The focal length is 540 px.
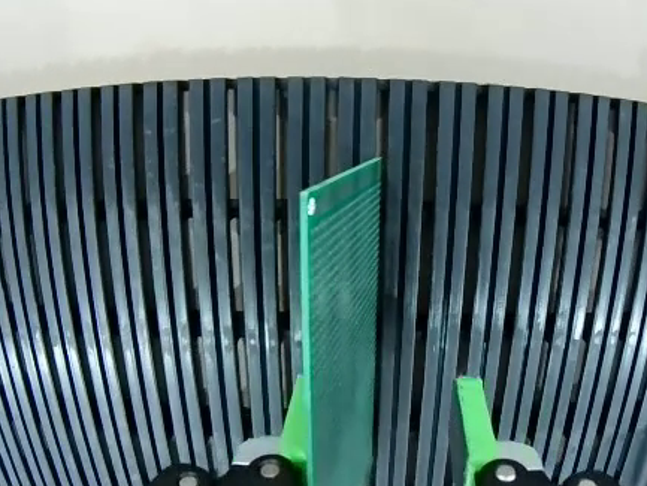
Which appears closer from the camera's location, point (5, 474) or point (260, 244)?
point (260, 244)

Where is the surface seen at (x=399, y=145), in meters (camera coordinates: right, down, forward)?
(0.024, -0.031, 0.165)

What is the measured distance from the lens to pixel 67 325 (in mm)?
186

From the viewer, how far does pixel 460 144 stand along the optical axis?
0.17 m

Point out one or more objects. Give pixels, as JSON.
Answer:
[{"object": "board", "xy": [345, 338]}]

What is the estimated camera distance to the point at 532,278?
173 mm

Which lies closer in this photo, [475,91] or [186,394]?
[475,91]

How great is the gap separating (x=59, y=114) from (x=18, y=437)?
0.14m

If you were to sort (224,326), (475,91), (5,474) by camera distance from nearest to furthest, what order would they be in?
1. (475,91)
2. (224,326)
3. (5,474)

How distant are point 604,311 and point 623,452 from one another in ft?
0.24

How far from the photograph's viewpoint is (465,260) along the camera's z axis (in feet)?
0.57

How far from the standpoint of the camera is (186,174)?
0.18m

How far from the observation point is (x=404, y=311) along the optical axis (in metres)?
0.18

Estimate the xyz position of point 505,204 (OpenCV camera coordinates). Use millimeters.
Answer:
(59, -13, 167)

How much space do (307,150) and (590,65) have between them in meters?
0.11

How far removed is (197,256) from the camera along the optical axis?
17.8cm

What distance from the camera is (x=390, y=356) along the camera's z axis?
184 mm
